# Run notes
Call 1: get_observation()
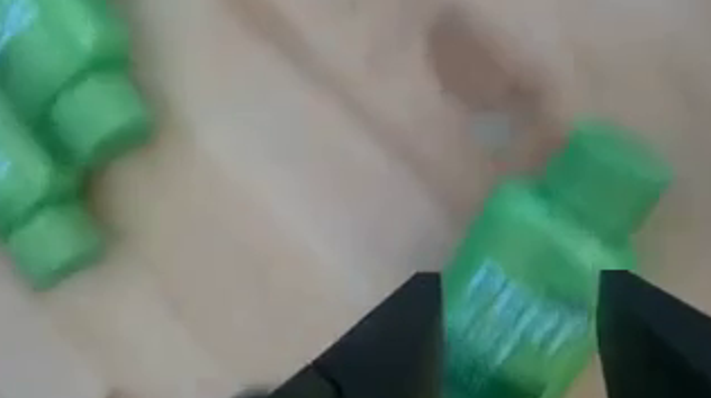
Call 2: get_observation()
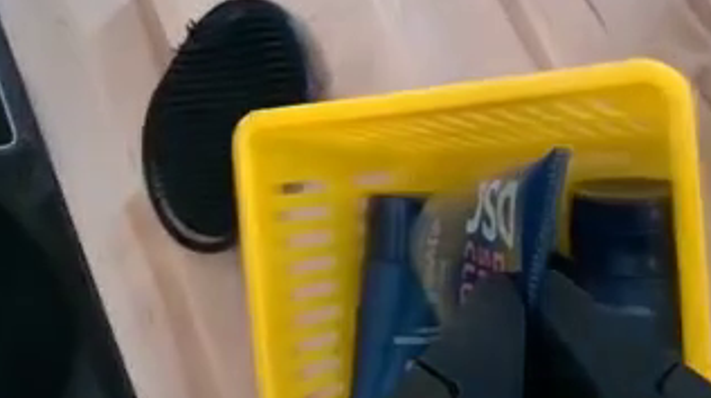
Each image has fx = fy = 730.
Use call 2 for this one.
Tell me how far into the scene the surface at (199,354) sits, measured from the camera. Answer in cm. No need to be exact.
30 centimeters.
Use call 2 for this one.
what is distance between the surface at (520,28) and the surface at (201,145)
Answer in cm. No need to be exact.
13 centimeters.
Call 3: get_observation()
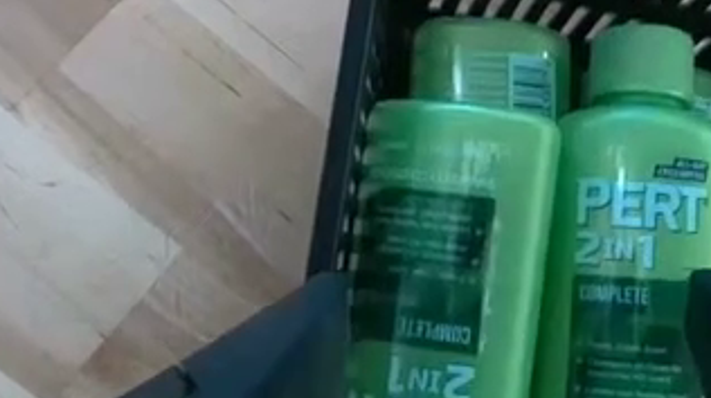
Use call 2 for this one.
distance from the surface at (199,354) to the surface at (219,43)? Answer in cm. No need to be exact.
12 centimeters.
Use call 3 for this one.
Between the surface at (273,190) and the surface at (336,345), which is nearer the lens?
The surface at (336,345).
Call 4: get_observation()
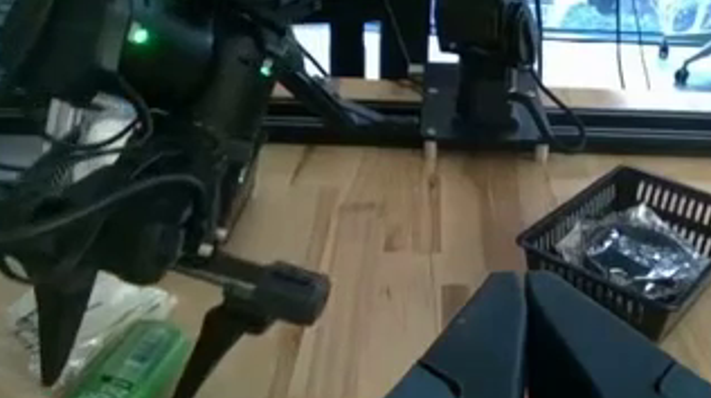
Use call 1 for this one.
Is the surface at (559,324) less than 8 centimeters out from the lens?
No.
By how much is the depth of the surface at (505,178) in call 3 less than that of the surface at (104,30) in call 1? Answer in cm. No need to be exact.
6 centimeters.
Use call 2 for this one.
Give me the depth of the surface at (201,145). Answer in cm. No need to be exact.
28 centimeters.
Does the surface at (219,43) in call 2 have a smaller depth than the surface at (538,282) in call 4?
No.
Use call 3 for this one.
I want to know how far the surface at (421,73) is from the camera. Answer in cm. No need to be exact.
16 centimeters.
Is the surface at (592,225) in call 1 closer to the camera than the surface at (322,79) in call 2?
Yes.
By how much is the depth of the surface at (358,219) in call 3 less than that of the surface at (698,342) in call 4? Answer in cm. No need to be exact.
31 centimeters.
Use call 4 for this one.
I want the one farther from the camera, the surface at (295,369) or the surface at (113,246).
The surface at (295,369).
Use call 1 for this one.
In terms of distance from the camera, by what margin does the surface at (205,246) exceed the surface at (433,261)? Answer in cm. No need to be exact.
3 centimeters.
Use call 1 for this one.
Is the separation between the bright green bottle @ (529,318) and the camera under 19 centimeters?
Yes.
